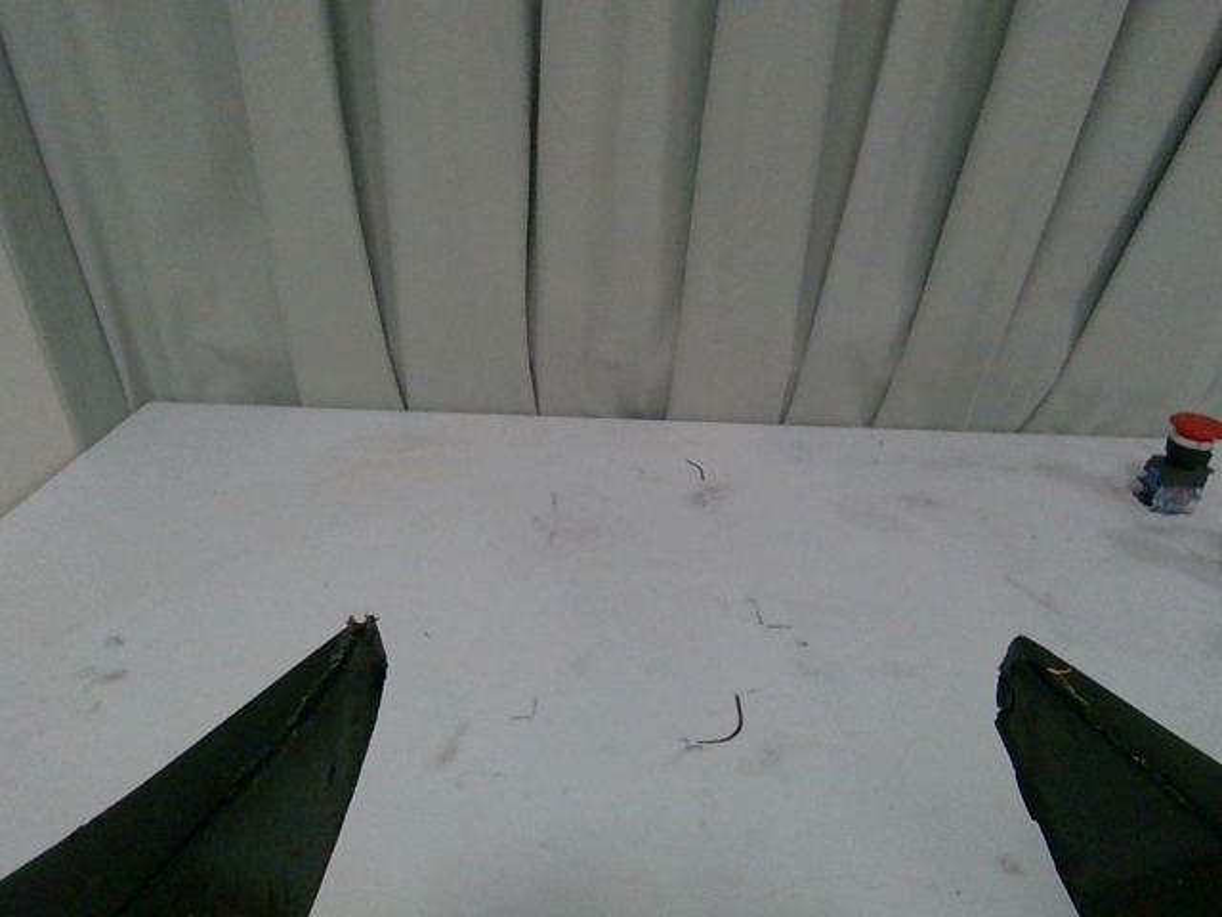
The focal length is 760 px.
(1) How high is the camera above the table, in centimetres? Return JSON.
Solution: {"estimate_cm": 33.0}
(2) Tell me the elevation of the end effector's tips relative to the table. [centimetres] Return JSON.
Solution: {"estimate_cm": 25.9}
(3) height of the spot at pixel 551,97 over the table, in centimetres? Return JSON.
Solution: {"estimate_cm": 27.6}
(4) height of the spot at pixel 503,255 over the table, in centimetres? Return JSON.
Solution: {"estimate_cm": 15.9}
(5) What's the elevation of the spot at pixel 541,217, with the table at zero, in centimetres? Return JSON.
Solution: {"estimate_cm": 19.0}
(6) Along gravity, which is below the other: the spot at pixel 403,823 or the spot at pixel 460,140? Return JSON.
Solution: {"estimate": "spot at pixel 403,823"}
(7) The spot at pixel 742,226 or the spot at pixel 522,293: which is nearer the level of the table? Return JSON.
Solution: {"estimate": "spot at pixel 522,293"}
